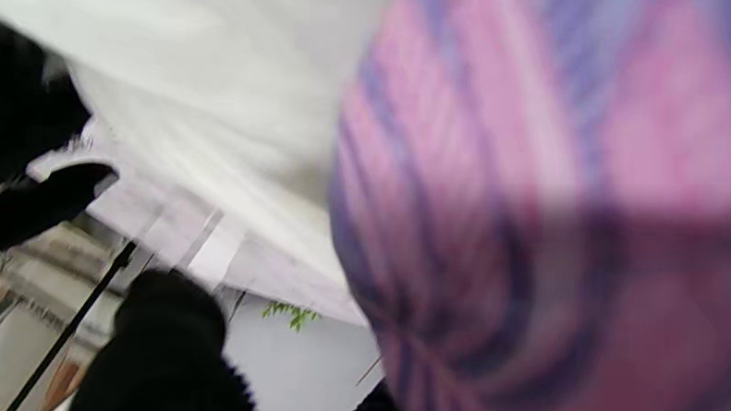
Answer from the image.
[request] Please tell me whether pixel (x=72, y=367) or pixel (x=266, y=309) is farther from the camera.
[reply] pixel (x=72, y=367)
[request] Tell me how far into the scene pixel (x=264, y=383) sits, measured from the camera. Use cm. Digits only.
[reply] 79.6
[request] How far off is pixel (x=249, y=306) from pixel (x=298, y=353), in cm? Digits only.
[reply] 14.9
